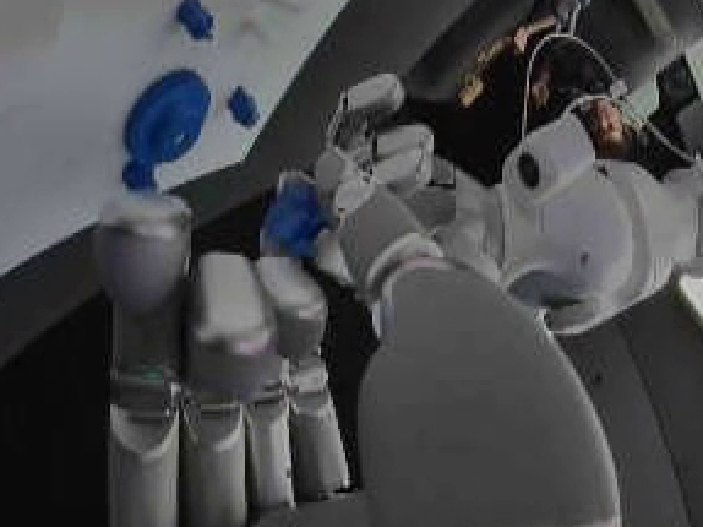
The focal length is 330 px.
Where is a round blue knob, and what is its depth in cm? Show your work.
Location: (167, 121)
Edges: (144, 163), (190, 71)
Span in the image = √((190 − 144)² + (163 − 71)²) = 103 px
Physical span ≈ 5.5 cm
Depth = focal length × physical span / span in the image = 330 × 5.5 / 103 = 17.6 cm
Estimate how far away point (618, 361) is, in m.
1.700
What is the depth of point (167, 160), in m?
0.190
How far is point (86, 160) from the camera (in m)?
0.151
